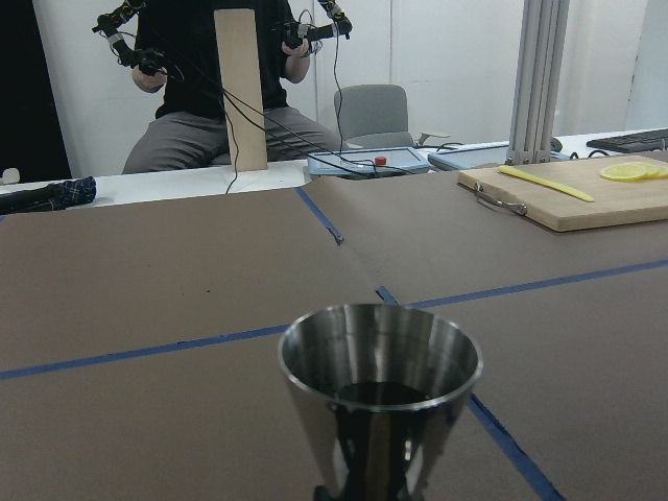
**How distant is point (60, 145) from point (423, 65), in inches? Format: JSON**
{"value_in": 74.3}

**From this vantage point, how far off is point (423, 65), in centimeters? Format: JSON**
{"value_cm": 269.3}

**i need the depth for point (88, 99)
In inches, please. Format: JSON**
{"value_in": 88.3}

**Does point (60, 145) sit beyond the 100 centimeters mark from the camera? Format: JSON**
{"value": true}

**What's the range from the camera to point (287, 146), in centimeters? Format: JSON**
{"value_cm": 155.8}

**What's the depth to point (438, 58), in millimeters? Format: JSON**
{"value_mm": 2711}

